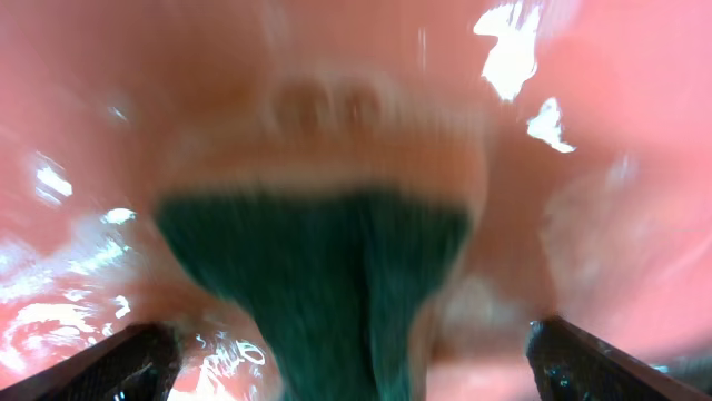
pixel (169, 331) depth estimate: 9 centimetres
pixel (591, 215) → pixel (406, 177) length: 4 centimetres
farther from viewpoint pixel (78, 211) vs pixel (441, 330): pixel (441, 330)
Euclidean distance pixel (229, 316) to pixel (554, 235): 7 centimetres
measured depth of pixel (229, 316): 8 centimetres
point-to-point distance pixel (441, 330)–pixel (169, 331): 7 centimetres
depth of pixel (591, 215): 7 centimetres
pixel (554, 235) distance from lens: 7 centimetres
